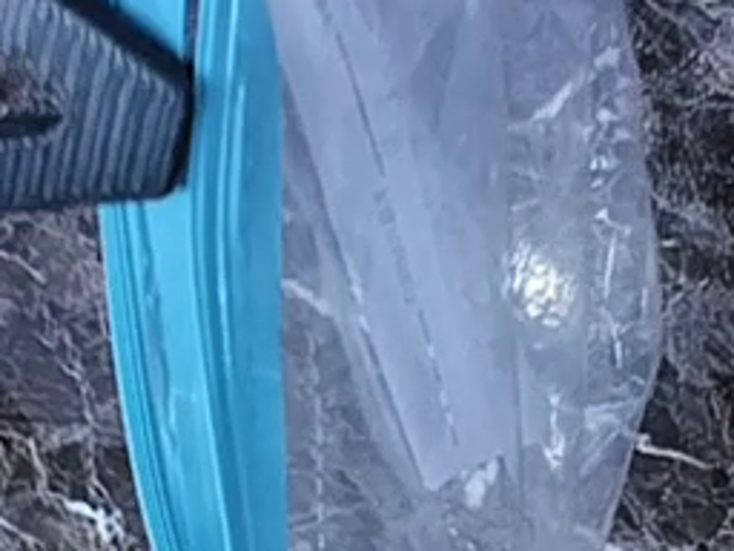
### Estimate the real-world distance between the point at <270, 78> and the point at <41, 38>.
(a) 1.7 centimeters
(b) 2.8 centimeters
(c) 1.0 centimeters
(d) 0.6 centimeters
b

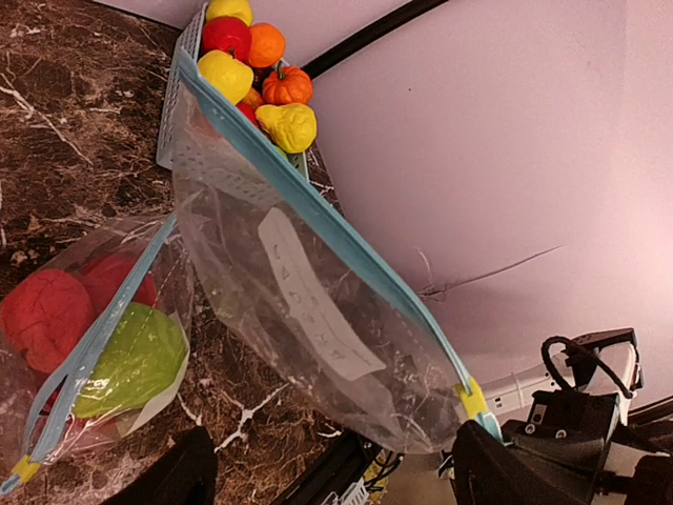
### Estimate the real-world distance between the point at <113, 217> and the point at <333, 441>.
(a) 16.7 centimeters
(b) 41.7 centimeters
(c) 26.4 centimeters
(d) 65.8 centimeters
b

